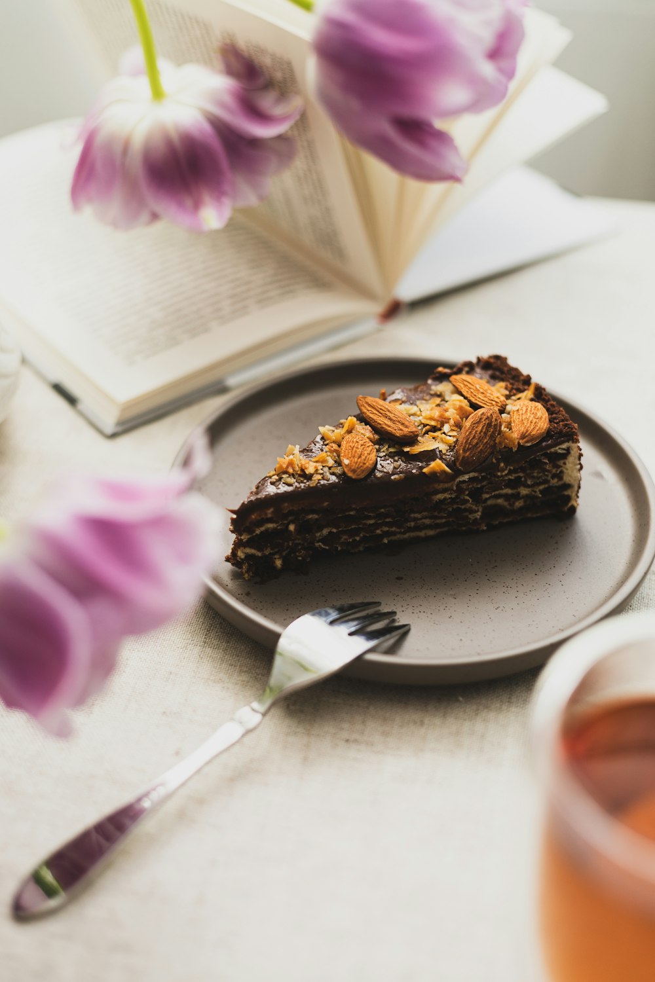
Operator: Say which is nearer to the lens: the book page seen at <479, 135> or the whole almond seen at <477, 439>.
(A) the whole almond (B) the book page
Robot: (A) the whole almond
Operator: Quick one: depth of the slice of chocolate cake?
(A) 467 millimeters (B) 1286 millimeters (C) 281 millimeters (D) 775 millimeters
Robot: (A) 467 millimeters
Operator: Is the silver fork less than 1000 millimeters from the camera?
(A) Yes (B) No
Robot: (A) Yes
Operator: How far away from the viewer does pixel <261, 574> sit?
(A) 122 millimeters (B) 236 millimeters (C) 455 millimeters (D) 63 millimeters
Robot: (C) 455 millimeters
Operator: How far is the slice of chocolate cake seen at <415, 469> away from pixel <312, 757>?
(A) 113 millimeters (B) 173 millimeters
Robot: (A) 113 millimeters
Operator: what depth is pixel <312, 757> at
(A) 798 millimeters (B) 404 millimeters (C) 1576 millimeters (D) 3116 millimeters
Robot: (B) 404 millimeters
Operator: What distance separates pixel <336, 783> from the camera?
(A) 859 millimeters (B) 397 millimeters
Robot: (B) 397 millimeters
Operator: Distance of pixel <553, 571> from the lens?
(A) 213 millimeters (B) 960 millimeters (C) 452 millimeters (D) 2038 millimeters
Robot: (C) 452 millimeters
